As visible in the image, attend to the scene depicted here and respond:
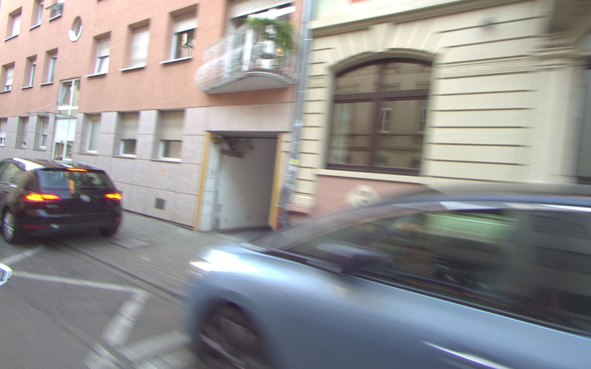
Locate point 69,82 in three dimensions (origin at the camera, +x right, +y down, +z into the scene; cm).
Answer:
(-919, -429, 1227)

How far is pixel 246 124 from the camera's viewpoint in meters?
6.93

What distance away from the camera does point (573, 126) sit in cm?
406

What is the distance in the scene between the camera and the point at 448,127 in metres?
4.88

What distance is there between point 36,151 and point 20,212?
35.1ft

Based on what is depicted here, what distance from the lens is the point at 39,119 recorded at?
1304cm

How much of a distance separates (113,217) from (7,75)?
55.4ft

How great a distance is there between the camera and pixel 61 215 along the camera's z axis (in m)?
5.19

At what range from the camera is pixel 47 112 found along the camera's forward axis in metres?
12.7

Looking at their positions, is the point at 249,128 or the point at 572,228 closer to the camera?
the point at 572,228

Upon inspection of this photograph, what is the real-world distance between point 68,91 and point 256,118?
10.6 metres

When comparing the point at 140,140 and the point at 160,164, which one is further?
the point at 140,140

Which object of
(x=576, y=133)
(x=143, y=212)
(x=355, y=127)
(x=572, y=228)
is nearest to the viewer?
(x=572, y=228)

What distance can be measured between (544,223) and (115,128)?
1131cm

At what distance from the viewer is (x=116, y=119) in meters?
9.95

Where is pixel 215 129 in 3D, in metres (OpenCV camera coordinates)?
(-2.01, -1.49, 7.48)

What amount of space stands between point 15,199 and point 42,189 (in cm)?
43

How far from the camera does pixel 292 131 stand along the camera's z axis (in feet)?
20.6

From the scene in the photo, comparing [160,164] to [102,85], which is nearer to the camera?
[160,164]

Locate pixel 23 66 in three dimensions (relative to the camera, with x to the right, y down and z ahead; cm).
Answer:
(-1304, -580, 1448)

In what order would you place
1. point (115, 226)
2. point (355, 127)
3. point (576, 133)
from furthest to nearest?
point (355, 127) → point (115, 226) → point (576, 133)

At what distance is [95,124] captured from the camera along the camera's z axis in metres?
11.1

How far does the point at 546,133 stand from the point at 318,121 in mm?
3594
